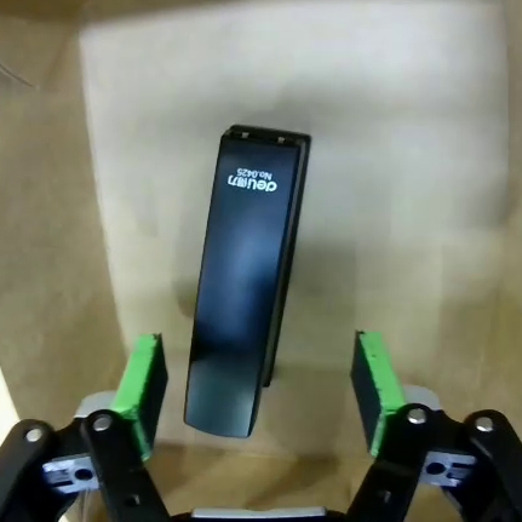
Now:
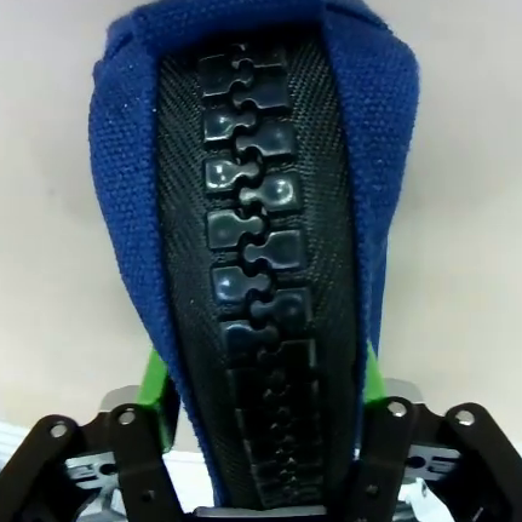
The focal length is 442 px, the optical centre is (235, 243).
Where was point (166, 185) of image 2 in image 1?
moved
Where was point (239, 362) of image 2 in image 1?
moved
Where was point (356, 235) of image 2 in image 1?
moved
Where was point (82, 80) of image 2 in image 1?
out of view
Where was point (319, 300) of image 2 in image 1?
moved
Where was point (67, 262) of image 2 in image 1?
out of view
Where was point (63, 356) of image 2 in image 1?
out of view
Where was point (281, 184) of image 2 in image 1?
moved
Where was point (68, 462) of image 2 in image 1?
on the gripper
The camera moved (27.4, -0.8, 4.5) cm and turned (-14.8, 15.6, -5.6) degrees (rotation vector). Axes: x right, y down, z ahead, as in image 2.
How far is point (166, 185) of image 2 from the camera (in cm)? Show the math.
Same point in image 1: it moved, so can't triangulate
Depth ≈ 6.6 cm
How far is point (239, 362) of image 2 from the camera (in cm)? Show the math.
Same point in image 1: it moved, so can't triangulate
Depth ≈ 7.1 cm
